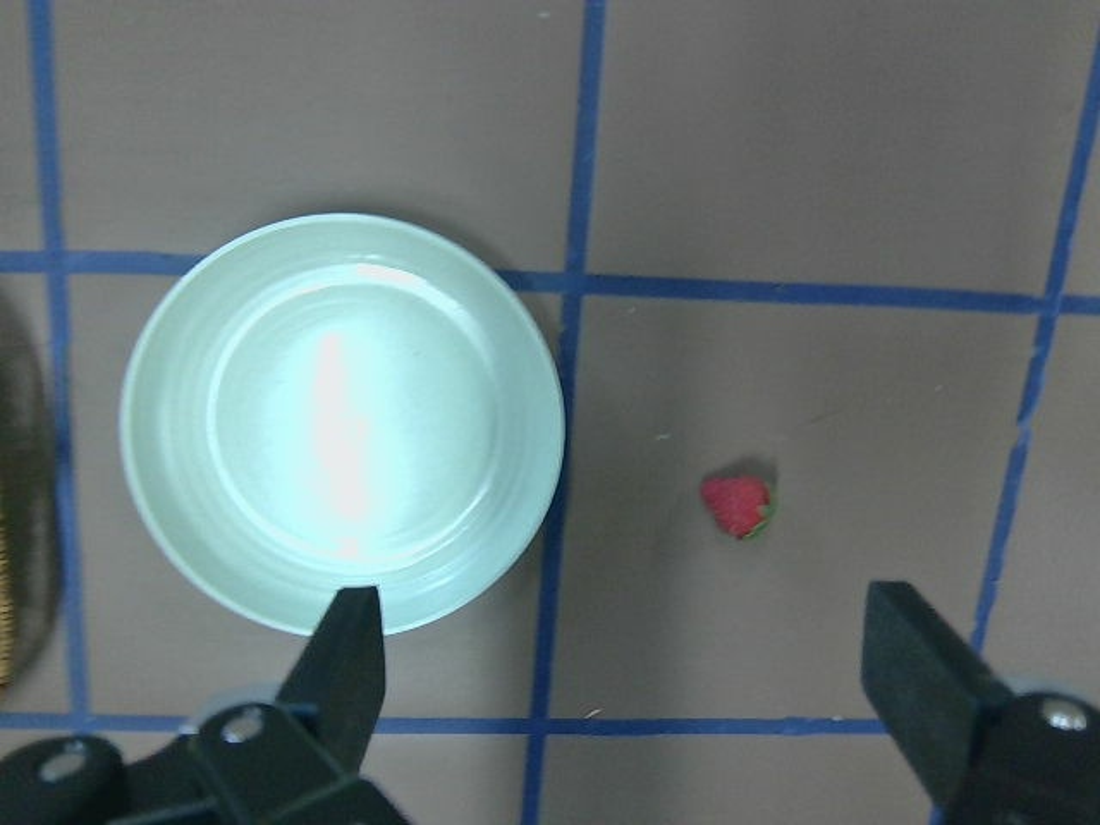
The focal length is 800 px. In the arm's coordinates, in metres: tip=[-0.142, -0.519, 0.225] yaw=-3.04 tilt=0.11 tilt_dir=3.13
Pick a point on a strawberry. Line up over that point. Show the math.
Strawberry: at (739, 502)
Where the gripper would land: (545, 393)
Gap right in the image: about 0.094 m
Gap up in the image: about -0.058 m
Image right, in the arm's axes = (cos(yaw), sin(yaw)) = (cos(-3.04), sin(-3.04)) = (-0.995, -0.101)
Image up, in the arm's axes = (-sin(yaw), cos(yaw)) = (0.101, -0.995)
Move = gap right * image right + gap up * image up = 0.094 * (-0.995, -0.101) + (-0.058) * (0.101, -0.995) = (-0.099, 0.048) m
Target = tip + move = (-0.142, -0.519) + (-0.099, 0.048) = (-0.241, -0.471) m
Length of the move = sqrt((-0.099)^2 + 0.048^2) = 0.110 m
Lined up already (within 0.02 m)? 0.110 >= 0.02, so no
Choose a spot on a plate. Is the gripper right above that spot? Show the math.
Plate: at (341, 420)
Where the gripper would land: (545, 393)
Gap right in the image: about -0.097 m
Gap up in the image: about -0.013 m
Image right, in the arm's axes = (cos(yaw), sin(yaw)) = (cos(-3.04), sin(-3.04)) = (-0.995, -0.101)
Image up, in the arm's axes = (-sin(yaw), cos(yaw)) = (0.101, -0.995)
Move = gap right * image right + gap up * image up = -0.097 * (-0.995, -0.101) + (-0.013) * (0.101, -0.995) = (0.095, 0.023) m
Target = tip + move = (-0.142, -0.519) + (0.095, 0.023) = (-0.047, -0.496) m
Length of the move = sqrt(0.095^2 + 0.023^2) = 0.098 m
Lined up (within 0.02 m)? 0.098 >= 0.02, so no
